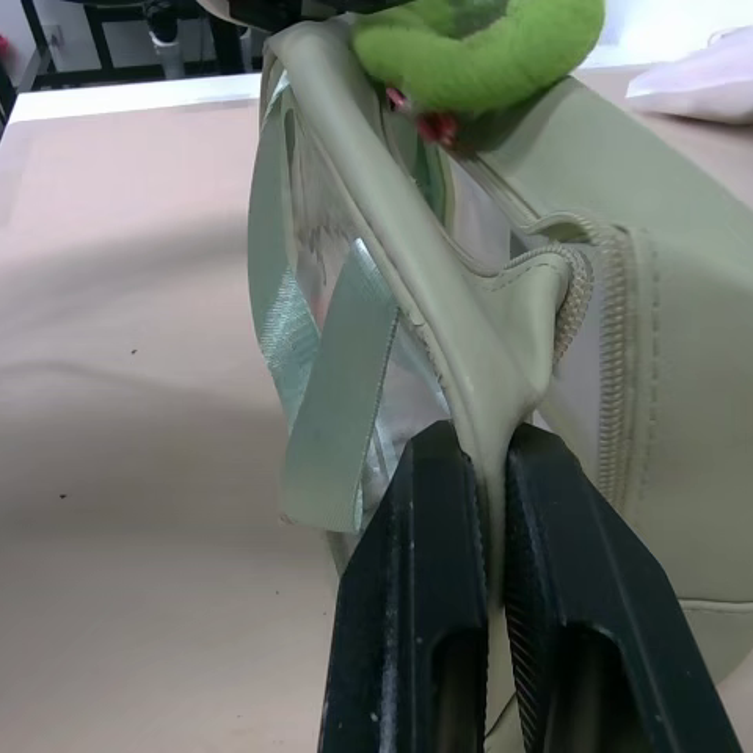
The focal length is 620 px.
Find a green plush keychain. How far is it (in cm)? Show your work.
Location: (452, 55)
Edges: (358, 58), (584, 58)
Size in the image = 584 - 358 = 226 px
Real size ~ 5.3 cm
Distance from the camera = focal length * real size / size in the image = 620 * 5.3 / 226 = 14.5 cm
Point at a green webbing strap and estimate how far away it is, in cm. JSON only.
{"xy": [327, 377], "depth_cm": 12.5}
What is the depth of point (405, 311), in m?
0.096
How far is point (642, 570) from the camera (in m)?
0.066
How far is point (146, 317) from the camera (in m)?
0.346
